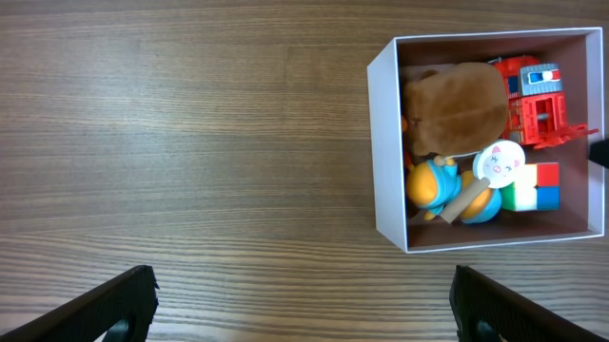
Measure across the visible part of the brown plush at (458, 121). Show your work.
Real size ~ 8.1 cm
Opposite edges: (450, 69), (463, 153)
Size in the image = sqrt((463 - 450)**2 + (153 - 69)**2) = 85 px
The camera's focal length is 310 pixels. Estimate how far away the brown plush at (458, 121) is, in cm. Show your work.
Distance from the camera = focal length * real size / size in the image = 310 * 8.1 / 85 = 29.5 cm
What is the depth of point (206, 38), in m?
0.344
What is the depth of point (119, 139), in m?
0.344
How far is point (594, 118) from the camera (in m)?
0.284
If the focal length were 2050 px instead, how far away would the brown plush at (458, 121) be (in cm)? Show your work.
Distance from the camera = focal length * real size / size in the image = 2050 * 8.1 / 85 = 195.4 cm
